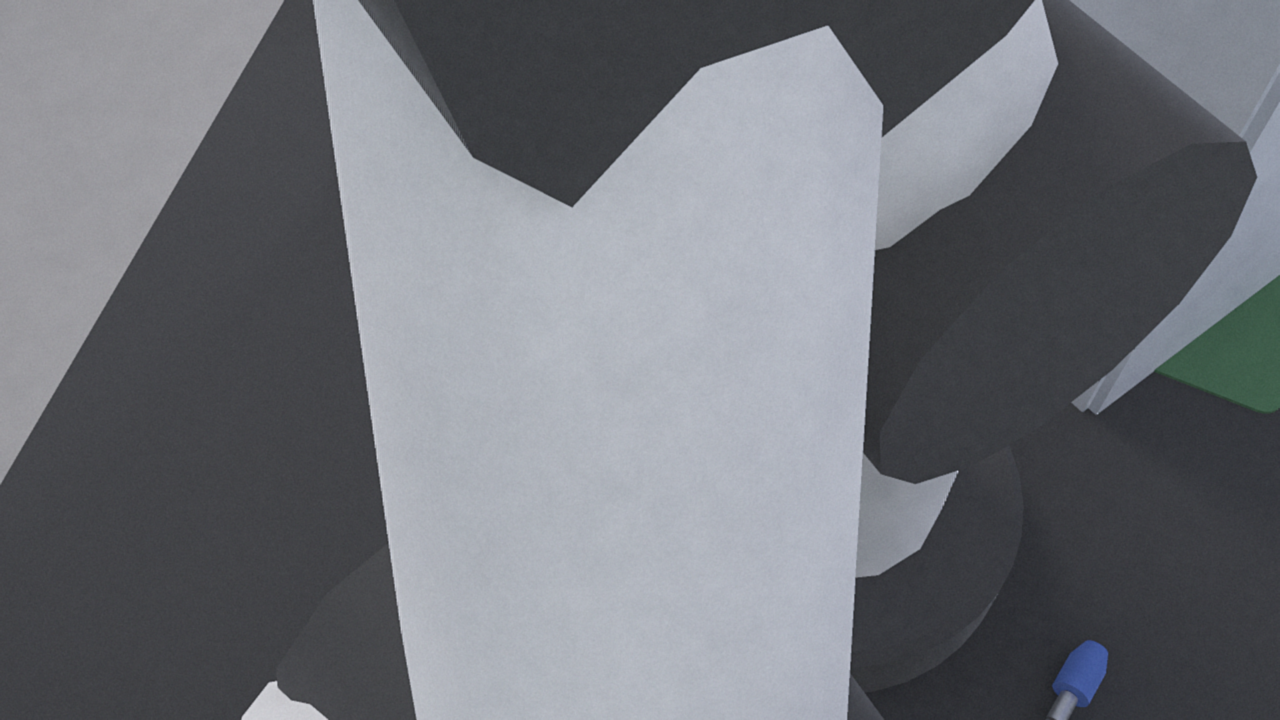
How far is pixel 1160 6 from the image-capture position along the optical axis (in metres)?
0.36

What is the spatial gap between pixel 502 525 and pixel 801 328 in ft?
0.17

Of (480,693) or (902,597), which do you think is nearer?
(480,693)

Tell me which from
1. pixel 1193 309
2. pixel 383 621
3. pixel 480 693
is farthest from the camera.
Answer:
pixel 1193 309

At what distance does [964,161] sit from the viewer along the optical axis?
0.23 m

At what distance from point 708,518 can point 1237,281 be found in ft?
1.30

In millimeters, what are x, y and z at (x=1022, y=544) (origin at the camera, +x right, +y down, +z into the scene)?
(146, 70, 456)

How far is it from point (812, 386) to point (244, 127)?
0.48m

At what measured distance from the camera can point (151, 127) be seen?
1536 mm

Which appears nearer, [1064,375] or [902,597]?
[1064,375]

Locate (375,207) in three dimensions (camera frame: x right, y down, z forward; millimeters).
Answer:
(-35, -20, 161)

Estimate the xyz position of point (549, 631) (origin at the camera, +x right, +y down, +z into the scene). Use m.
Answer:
(-0.013, 0.040, 0.174)

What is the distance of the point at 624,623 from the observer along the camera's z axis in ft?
0.57

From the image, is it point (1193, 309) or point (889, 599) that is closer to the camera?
point (889, 599)

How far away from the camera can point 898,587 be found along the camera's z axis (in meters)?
0.41

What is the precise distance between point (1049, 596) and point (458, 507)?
333 millimetres

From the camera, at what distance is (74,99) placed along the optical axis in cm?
156.6

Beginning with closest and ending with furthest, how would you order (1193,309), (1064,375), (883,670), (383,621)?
(383,621)
(1064,375)
(883,670)
(1193,309)

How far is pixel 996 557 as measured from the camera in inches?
16.33

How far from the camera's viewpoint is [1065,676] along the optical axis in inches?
16.34

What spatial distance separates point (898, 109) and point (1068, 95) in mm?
92

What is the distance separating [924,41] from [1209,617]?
35.5 cm

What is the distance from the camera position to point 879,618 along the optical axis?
0.40 m
